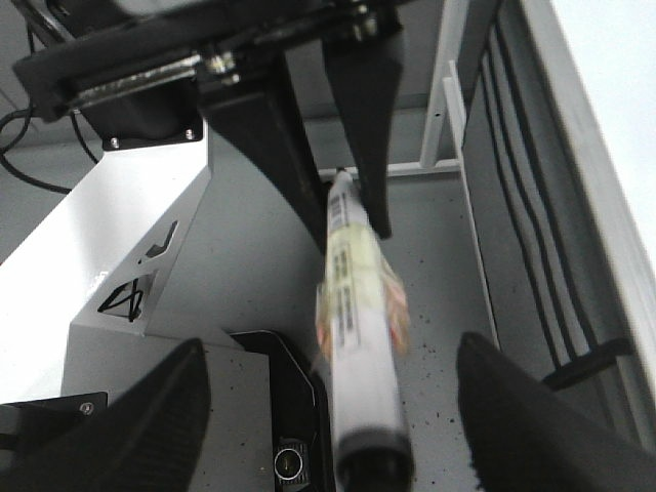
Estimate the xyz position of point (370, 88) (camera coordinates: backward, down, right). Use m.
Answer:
(-0.140, -0.041, 0.011)

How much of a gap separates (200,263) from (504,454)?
3.977 feet

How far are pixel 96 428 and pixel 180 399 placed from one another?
1.9 cm

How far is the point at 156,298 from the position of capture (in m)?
0.562

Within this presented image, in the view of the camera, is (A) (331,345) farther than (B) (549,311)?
No

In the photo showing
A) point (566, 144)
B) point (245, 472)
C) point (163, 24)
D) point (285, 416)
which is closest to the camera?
point (163, 24)

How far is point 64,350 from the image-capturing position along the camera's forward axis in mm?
464

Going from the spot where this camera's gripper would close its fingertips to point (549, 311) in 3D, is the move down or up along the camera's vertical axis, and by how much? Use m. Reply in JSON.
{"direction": "down", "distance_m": 0.039}

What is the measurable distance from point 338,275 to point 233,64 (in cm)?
6.4

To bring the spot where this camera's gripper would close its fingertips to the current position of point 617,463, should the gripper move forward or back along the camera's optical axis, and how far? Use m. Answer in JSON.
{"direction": "back", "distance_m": 0.050}

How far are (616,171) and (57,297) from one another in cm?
46.7

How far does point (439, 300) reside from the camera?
1.148m

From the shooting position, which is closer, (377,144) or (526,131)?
(377,144)

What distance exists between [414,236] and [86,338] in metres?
0.864

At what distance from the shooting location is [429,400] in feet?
3.462

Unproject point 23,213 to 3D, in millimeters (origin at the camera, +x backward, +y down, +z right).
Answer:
(-1380, -59, -842)

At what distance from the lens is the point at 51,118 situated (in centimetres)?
15.0

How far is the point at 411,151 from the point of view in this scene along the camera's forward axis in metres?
1.272

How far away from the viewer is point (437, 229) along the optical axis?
1226 mm

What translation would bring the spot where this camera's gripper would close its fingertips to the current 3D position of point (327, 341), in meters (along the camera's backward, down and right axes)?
(-0.006, -0.006, -0.002)

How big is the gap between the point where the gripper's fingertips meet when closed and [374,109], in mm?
74

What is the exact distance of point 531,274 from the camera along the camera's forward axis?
0.512m

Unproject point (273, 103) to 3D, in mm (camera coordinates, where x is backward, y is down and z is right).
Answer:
(-140, -37, -16)

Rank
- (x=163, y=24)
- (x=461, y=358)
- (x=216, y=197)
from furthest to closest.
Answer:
(x=216, y=197)
(x=163, y=24)
(x=461, y=358)

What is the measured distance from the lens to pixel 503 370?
0.315ft

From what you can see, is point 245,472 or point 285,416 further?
point 285,416

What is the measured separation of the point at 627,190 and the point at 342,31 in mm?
239
